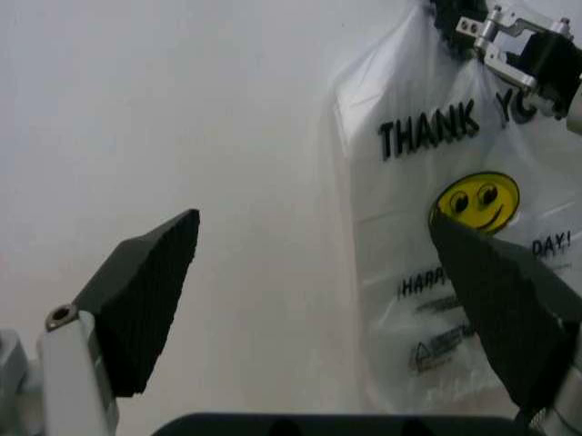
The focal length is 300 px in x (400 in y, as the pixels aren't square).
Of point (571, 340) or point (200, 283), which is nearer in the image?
point (571, 340)

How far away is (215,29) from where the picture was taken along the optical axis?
1.080ft

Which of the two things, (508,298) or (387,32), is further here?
(387,32)

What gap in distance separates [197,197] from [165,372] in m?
0.173

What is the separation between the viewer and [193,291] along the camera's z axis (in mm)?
361

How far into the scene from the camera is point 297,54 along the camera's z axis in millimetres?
344

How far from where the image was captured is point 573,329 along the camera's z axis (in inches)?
2.78

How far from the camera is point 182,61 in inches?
12.94

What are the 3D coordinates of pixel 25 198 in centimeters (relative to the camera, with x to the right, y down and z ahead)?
(-29.2, -1.8, 32.3)

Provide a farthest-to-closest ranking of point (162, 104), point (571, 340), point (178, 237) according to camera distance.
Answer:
1. point (162, 104)
2. point (178, 237)
3. point (571, 340)

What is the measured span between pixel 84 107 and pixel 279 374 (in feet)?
1.092

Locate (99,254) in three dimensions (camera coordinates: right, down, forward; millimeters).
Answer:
(-221, 31, 341)

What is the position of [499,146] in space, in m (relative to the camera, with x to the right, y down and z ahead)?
(0.253, -0.066, 0.350)

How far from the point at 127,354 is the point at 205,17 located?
0.321 meters

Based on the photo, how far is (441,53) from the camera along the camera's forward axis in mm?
341

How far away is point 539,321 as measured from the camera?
76mm

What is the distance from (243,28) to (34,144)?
24.9cm

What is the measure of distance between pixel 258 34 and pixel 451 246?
0.972 feet

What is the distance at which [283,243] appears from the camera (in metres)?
0.369

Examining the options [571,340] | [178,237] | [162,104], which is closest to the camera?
[571,340]

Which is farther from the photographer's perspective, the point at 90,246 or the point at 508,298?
the point at 90,246

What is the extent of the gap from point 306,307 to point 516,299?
0.310 meters

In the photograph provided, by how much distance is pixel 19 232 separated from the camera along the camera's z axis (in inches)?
12.86
